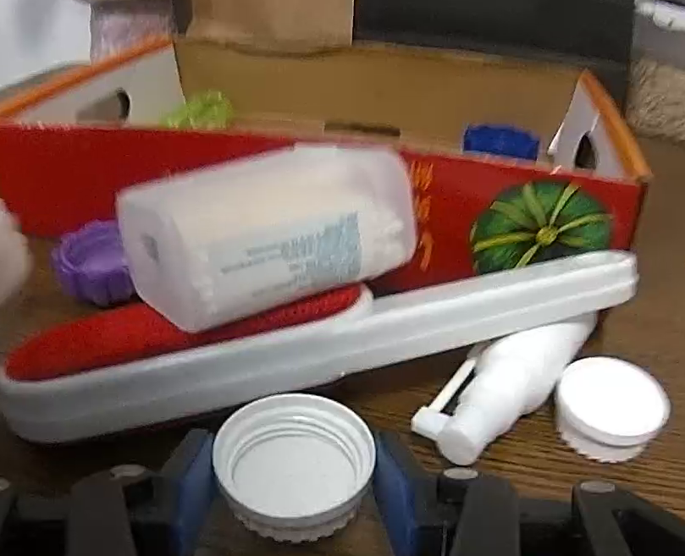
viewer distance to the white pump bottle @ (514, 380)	20.1cm
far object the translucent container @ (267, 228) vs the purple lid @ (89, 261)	The purple lid
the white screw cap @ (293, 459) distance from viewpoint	13.3cm
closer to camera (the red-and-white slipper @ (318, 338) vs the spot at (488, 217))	The red-and-white slipper @ (318, 338)
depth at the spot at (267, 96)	48.4cm
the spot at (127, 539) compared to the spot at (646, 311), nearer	The spot at (127, 539)
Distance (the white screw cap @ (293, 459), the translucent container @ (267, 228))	7.7cm
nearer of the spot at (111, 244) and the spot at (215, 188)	The spot at (215, 188)
